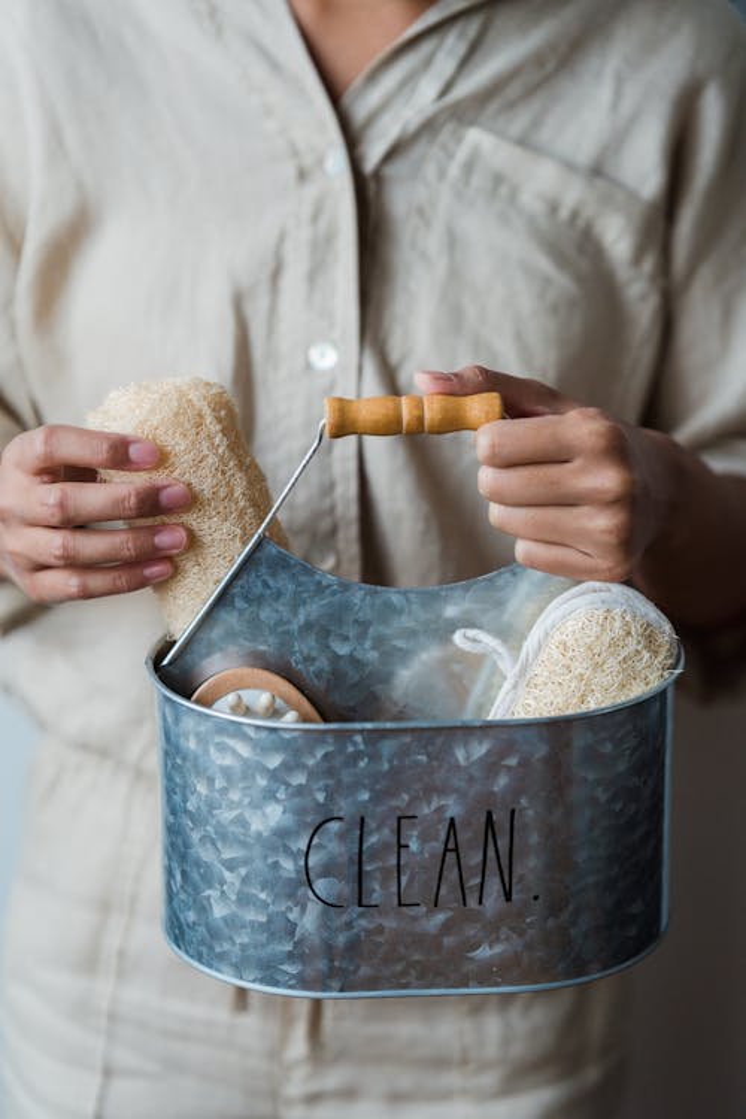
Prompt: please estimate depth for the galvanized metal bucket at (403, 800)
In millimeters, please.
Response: 1029 mm.

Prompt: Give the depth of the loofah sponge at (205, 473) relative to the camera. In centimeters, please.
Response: 112.7 cm.

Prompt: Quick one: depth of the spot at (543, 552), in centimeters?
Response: 110.4 cm.

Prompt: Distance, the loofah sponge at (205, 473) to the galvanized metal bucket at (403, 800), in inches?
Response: 8.6 in.

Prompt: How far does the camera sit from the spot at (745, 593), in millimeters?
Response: 1393 mm.

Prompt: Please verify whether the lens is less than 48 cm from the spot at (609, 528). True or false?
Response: False.

